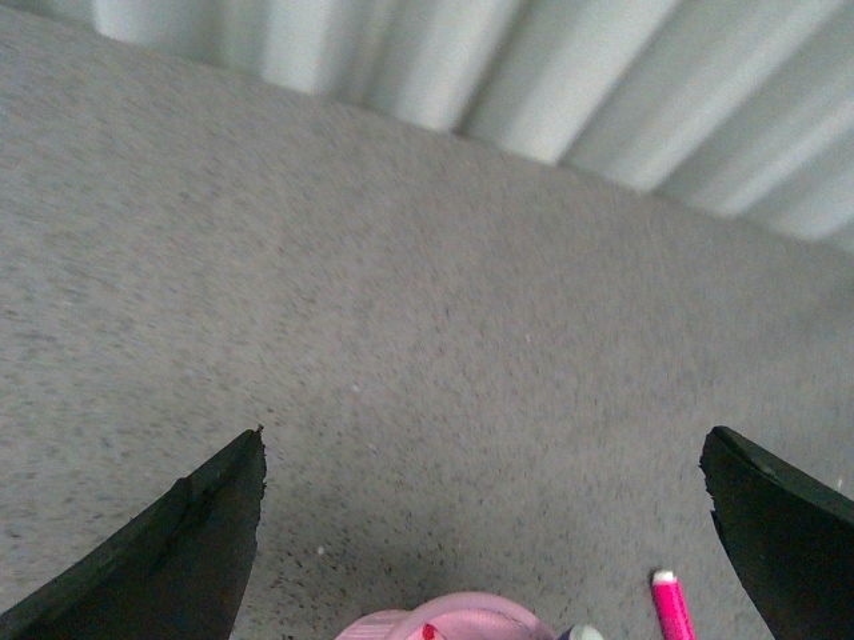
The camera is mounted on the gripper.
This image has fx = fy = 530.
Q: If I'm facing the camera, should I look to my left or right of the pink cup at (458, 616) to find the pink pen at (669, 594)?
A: left
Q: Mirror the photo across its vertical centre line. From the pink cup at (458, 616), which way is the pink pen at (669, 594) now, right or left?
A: left
